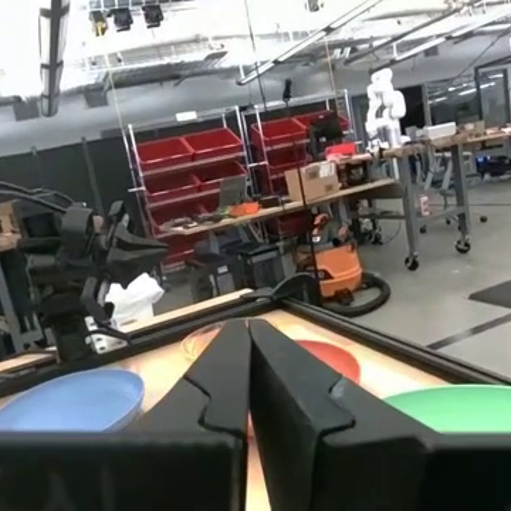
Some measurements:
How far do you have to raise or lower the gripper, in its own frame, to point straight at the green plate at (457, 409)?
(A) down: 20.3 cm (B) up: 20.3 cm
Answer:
(A)
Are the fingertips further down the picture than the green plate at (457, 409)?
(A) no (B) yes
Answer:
(A)
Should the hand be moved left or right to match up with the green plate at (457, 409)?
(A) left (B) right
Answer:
(B)
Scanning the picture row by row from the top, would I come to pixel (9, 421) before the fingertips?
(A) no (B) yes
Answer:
(A)
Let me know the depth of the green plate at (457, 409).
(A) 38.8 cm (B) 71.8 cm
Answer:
(A)
